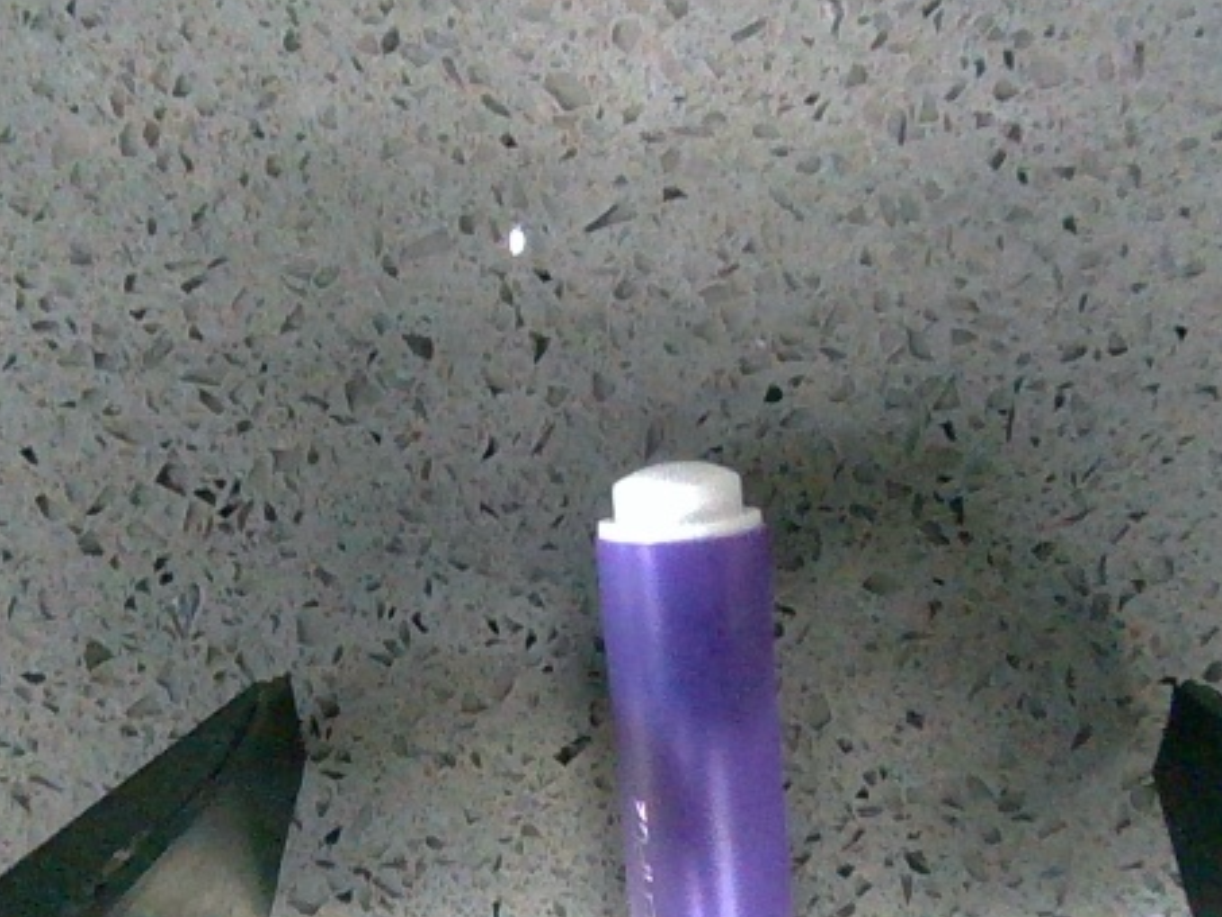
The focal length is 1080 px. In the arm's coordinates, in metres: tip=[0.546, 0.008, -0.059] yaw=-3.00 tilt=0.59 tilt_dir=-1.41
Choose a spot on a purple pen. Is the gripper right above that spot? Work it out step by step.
Purple pen: at (683, 551)
Where the gripper would land: (714, 725)
Offset right in the image: about -0.004 m
Offset up in the image: about 0.017 m
Image right, in the arm's axes = (cos(yaw), sin(yaw)) = (cos(-3.00), sin(-3.00)) = (-0.990, -0.141)
Image up, in the arm's axes = (-sin(yaw), cos(yaw)) = (0.141, -0.990)
Move = offset right * image right + offset up * image up = -0.004 * (-0.990, -0.141) + 0.017 * (0.141, -0.990) = (0.006, -0.016) m
Target = tip + move = (0.546, 0.008) + (0.006, -0.016) = (0.552, -0.008) m
Length of the move = sqrt(0.006^2 + (-0.016)^2) = 0.017 m
Lined up (within 0.02 m)? 0.017 < 0.02, so yes
